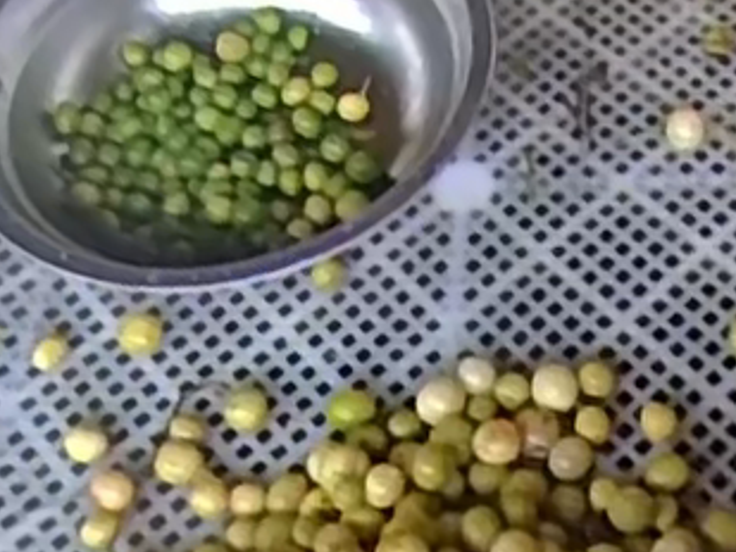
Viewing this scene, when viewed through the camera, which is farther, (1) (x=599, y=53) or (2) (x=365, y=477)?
(1) (x=599, y=53)

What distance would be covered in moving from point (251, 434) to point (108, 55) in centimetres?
16.8

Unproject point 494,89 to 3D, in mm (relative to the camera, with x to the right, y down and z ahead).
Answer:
(49, -73, 513)

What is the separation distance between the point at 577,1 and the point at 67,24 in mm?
198

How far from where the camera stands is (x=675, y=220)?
1.521 feet

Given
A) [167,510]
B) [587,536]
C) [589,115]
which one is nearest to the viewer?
[587,536]

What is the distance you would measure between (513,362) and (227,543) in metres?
0.106

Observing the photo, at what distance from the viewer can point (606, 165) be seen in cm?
48.4

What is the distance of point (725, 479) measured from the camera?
40.7 cm

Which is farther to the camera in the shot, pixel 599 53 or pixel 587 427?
pixel 599 53

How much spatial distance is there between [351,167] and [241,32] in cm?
8.7

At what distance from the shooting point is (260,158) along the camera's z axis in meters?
0.498

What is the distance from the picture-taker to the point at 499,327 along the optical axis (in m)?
0.454

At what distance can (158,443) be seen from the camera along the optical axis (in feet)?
1.481

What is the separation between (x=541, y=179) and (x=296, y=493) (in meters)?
0.145

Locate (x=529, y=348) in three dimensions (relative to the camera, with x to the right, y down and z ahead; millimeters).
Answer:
(54, 24, 448)

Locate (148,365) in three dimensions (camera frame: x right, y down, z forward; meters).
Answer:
(-0.073, 0.029, 0.471)

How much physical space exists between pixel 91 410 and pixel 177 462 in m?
0.044

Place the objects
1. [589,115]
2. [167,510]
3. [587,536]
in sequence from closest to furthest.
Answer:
[587,536] < [167,510] < [589,115]

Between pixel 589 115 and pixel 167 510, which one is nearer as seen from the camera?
pixel 167 510

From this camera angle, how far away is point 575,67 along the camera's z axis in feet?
1.684

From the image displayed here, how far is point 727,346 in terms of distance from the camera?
431mm

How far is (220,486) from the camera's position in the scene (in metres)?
0.431
